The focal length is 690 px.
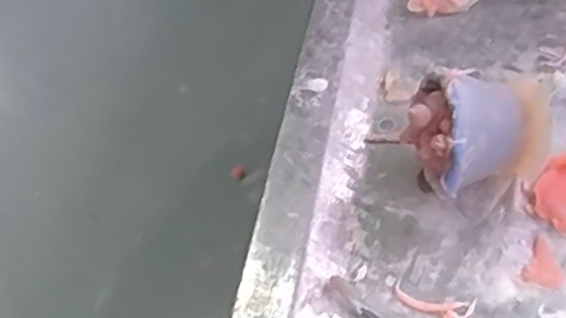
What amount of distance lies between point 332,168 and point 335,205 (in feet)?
0.058

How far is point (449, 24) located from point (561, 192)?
11.4 centimetres

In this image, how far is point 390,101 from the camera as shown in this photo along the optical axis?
0.930ft

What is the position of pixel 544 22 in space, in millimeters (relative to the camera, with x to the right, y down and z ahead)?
(123, -65, 314)

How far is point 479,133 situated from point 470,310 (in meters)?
0.057

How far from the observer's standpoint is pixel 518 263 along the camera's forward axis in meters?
0.221

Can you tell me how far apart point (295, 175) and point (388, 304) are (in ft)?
0.203

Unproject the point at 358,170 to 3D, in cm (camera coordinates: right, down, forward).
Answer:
(2.9, 0.4, 25.9)

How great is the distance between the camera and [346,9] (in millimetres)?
324

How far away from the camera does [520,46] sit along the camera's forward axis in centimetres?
30.1

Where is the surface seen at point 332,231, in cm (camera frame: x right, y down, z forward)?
(1.7, 2.5, 23.8)

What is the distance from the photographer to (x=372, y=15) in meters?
0.327

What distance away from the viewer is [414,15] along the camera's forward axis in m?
0.325

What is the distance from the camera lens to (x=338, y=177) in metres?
0.255

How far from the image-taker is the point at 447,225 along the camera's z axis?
0.236 meters

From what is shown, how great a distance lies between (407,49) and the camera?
1.009 feet

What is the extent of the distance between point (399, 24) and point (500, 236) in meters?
0.130
